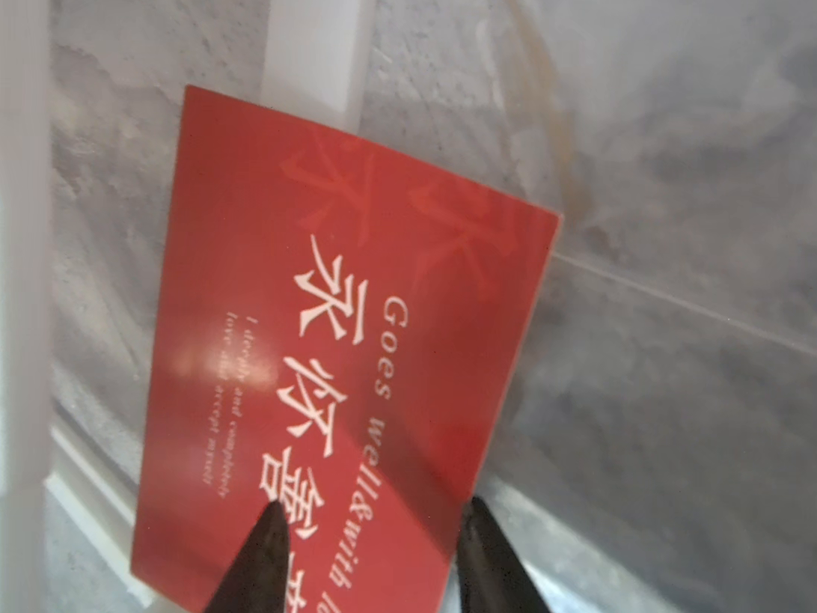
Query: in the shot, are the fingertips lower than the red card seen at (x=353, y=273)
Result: Yes.
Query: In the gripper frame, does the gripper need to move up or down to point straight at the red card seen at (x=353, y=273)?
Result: Up.
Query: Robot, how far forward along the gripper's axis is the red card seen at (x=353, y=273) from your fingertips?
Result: 3.1 centimetres.
